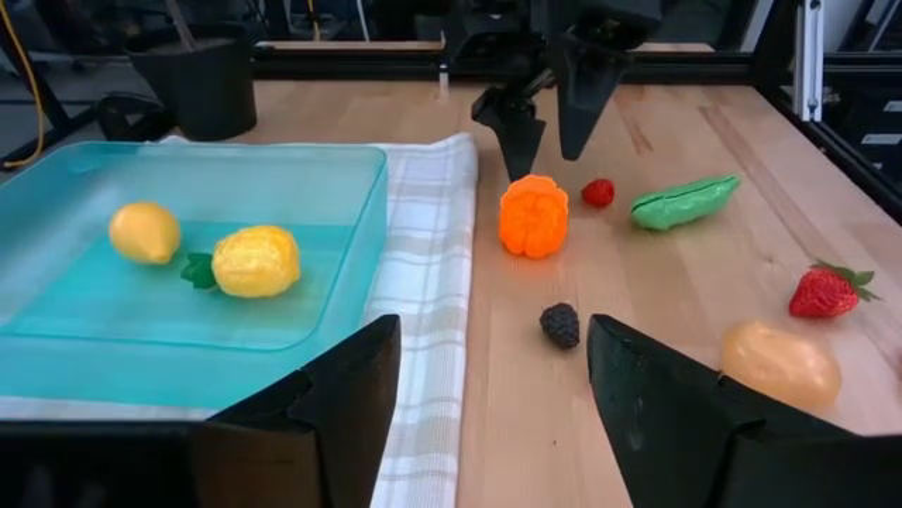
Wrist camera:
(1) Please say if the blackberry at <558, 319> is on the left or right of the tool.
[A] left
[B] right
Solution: [B]
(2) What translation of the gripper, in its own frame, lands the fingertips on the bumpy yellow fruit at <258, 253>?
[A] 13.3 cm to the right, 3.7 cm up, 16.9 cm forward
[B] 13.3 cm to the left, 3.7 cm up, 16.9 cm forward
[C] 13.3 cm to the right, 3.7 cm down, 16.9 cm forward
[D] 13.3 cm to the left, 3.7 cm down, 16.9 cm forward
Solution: [D]
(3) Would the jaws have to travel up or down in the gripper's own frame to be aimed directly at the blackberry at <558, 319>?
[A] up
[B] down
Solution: [B]
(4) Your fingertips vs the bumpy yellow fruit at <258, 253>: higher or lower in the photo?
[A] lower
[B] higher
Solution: [A]
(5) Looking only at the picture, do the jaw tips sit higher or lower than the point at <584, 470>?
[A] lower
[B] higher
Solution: [B]
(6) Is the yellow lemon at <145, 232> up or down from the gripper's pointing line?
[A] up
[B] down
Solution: [B]
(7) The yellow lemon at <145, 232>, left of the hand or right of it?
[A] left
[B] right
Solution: [A]
